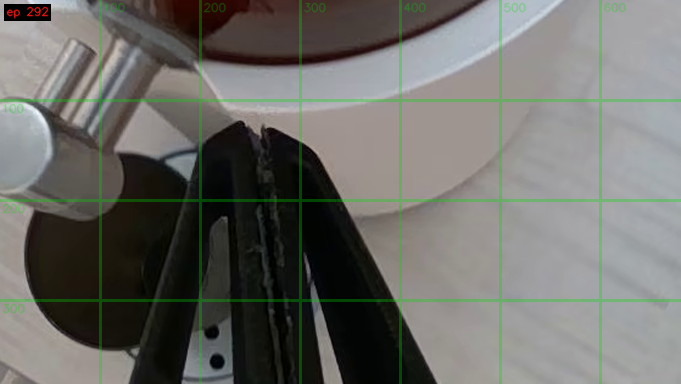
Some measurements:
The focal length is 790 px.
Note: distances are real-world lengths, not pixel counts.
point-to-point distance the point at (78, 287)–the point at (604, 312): 26 centimetres
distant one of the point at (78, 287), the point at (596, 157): the point at (596, 157)
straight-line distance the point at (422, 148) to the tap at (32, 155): 15 centimetres
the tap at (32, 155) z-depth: 18 centimetres
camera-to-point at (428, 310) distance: 43 centimetres
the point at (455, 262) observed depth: 43 centimetres
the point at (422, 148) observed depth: 29 centimetres
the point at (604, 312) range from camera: 42 centimetres
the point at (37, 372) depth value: 44 centimetres
